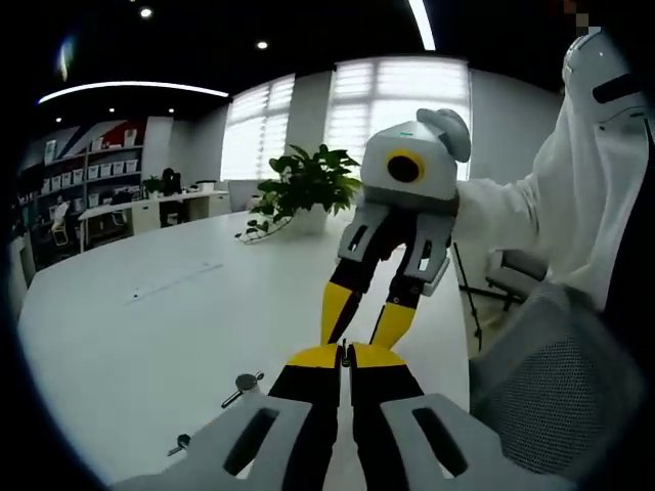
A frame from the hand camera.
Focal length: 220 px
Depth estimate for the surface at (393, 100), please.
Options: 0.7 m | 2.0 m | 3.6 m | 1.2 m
2.0 m
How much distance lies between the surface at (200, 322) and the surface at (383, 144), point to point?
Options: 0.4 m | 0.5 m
0.4 m
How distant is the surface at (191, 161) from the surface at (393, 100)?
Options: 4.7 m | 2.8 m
4.7 m
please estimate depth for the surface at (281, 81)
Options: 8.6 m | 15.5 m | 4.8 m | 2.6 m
2.6 m
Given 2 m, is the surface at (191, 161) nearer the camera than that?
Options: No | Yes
No
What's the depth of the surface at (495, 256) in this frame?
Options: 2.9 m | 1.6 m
1.6 m
